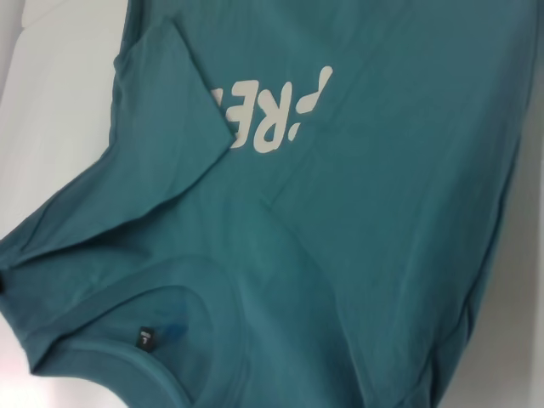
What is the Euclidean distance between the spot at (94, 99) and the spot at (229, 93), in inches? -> 9.7 inches
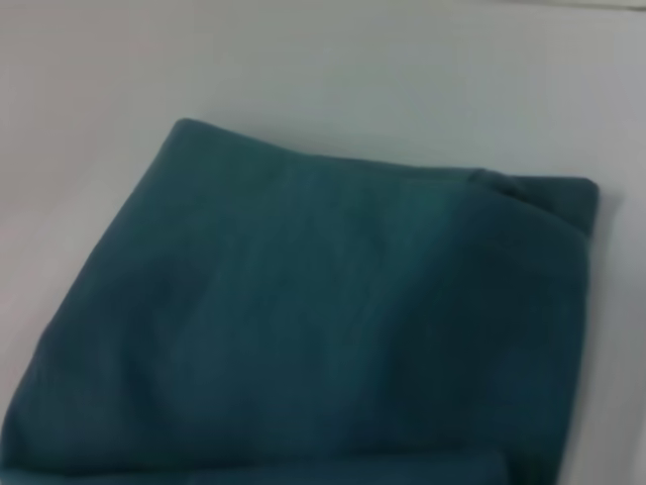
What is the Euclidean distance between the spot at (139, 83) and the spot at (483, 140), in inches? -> 10.5 inches
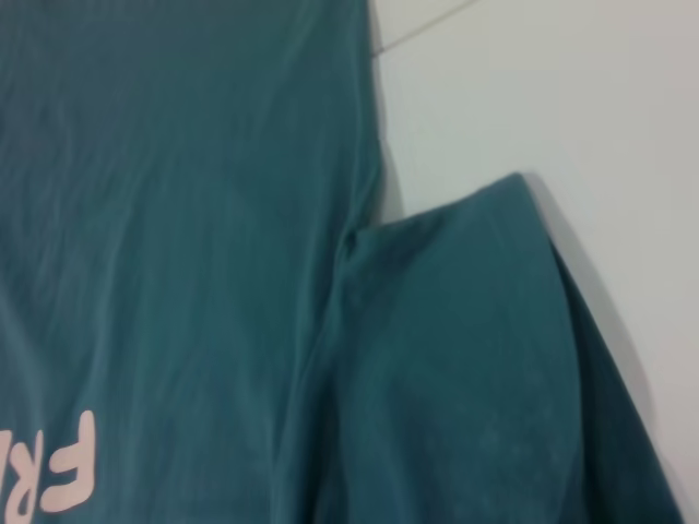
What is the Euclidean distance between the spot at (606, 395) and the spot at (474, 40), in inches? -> 7.0 inches
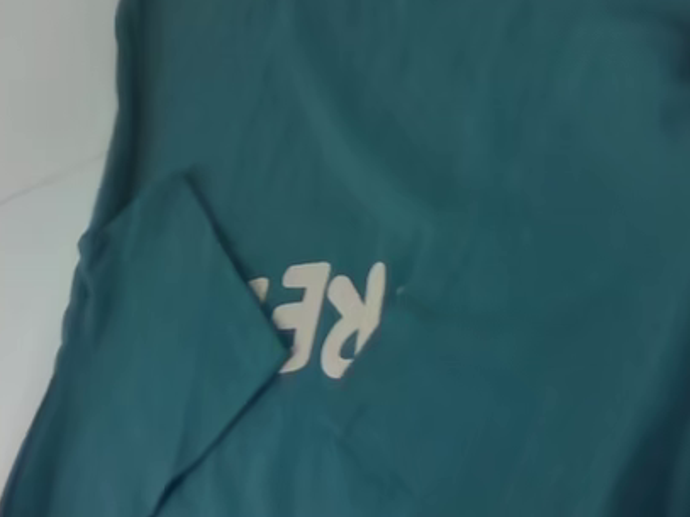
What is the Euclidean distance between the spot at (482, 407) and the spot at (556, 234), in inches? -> 2.7 inches
